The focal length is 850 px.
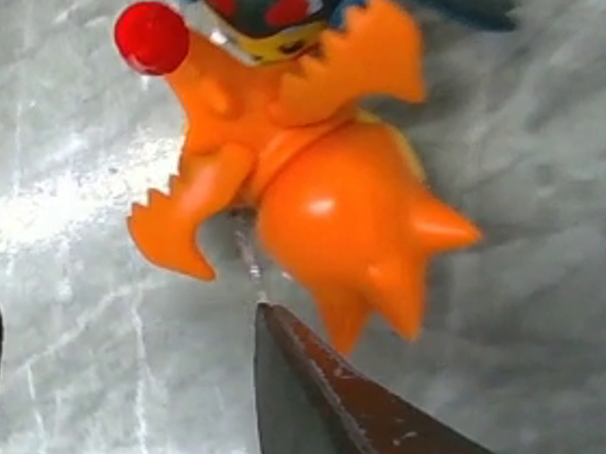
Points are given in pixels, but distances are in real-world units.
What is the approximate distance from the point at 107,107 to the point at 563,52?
4.35 inches

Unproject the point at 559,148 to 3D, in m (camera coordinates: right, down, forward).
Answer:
(0.058, -0.018, 0.207)

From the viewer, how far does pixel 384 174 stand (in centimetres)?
17.5

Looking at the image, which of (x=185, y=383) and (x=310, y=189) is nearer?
(x=310, y=189)

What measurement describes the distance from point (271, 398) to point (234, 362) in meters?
0.090

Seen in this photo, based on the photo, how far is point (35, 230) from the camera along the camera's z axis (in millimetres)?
219

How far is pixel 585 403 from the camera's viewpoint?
208mm

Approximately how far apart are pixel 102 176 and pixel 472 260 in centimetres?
9.4

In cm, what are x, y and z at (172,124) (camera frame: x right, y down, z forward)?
(-3.4, -2.6, 21.4)

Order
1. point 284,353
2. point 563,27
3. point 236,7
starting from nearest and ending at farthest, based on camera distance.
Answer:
point 284,353
point 236,7
point 563,27

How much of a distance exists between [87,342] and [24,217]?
0.038m

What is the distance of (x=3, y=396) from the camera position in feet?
0.724

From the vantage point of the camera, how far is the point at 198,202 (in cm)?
18.1

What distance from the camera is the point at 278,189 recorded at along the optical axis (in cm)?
17.8

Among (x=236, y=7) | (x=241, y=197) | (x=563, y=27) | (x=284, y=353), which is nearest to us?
(x=284, y=353)

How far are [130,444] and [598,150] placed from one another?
13.4 centimetres

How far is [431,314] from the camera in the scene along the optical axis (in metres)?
0.210

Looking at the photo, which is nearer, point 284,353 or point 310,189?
point 284,353

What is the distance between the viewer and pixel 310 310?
0.697ft

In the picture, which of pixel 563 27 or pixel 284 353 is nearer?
pixel 284 353

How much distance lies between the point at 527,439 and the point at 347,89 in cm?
9.7

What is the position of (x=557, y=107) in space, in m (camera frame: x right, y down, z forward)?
(0.057, -0.028, 0.206)

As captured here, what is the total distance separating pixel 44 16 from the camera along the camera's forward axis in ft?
0.711
